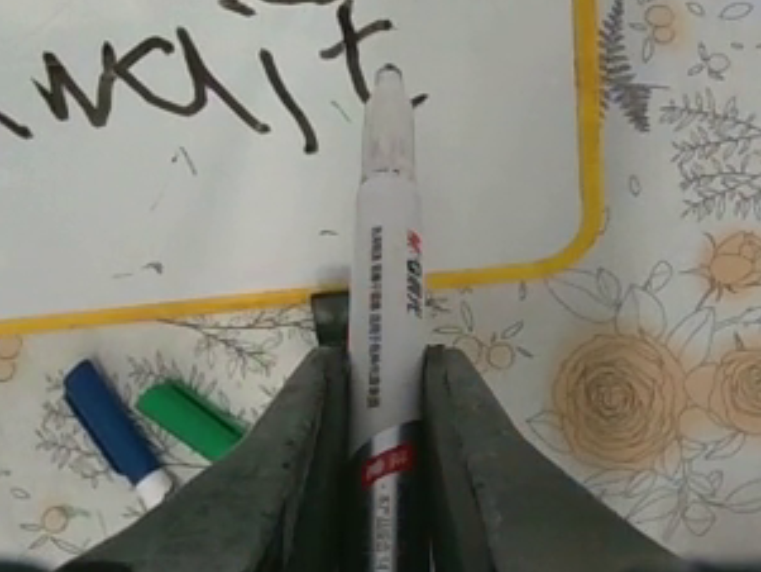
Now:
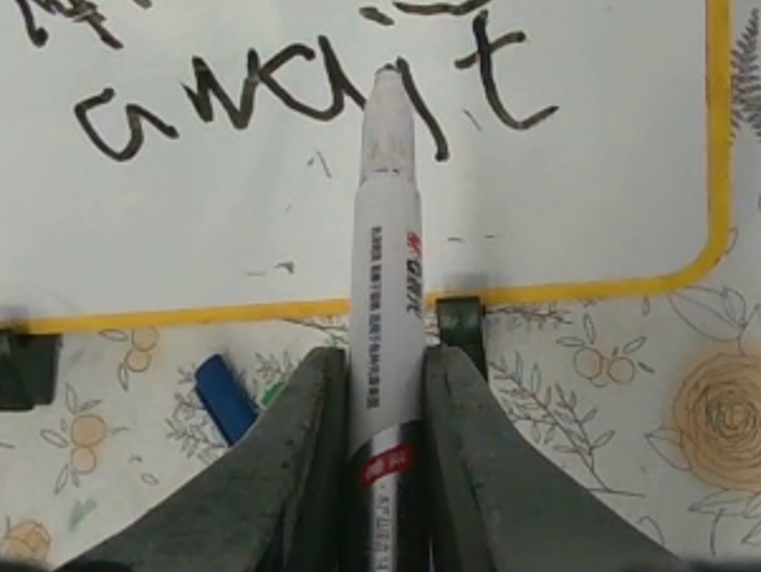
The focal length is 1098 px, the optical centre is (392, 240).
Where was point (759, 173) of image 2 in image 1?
[629, 153]
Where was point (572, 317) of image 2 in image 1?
[449, 305]
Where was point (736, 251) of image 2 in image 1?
[609, 232]
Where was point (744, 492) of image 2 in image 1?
[625, 471]
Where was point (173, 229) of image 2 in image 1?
[31, 232]
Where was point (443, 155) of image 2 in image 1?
[311, 148]
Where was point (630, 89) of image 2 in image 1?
[500, 76]
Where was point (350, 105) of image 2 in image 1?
[213, 99]
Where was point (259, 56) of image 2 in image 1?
[114, 51]
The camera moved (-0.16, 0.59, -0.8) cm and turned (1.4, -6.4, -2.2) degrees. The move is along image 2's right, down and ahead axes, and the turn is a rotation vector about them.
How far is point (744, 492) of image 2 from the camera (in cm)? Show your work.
Match in image 1: (625, 471)
Lens distortion: small
Without the rotation = (625, 471) rotated by (-1.4, 6.4, 2.2) degrees = (749, 518)
Parallax in y = 518 − 492 = 26 px
Pixels from centre = 518 − 240 = 278 px
Depth = (focal length × move down − pixels from centre × move ahead) / parallax = (1098 × 0.59 − 278 × (-0.8)) / 26 = (647.82 − (-222.4)) / 26 = 870.22 / 26 = 33.5 cm
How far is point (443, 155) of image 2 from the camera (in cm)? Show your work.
Match in image 1: (311, 148)
Lens distortion: small
Without the rotation = (311, 148) rotated by (-1.4, 6.4, 2.2) degrees = (437, 174)
Parallax in y = 174 − 155 = 19 px
Pixels from centre = 174 − 240 = -66 px
Depth = (focal length × move down − pixels from centre × move ahead) / parallax = (1098 × 0.59 − (-66) × (-0.8)) / 19 = (647.82 − 52.8) / 19 = 595.02 / 19 = 31.3 cm
